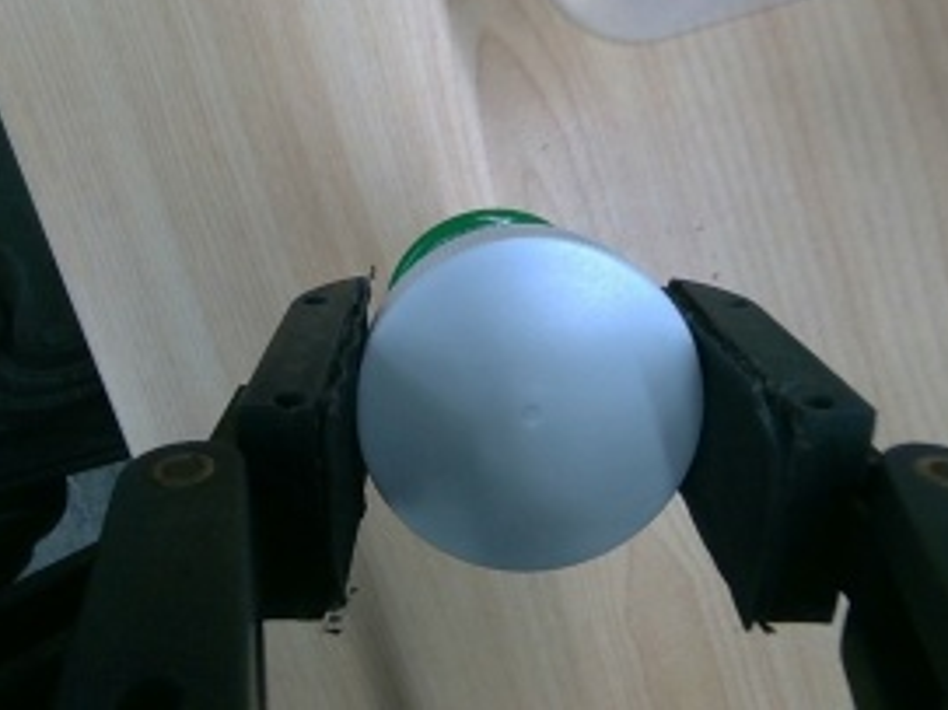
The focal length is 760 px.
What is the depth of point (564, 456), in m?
0.085
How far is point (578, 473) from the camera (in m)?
0.086
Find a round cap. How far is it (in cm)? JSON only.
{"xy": [529, 386], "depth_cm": 8.4}
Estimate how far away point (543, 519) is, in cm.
8.7
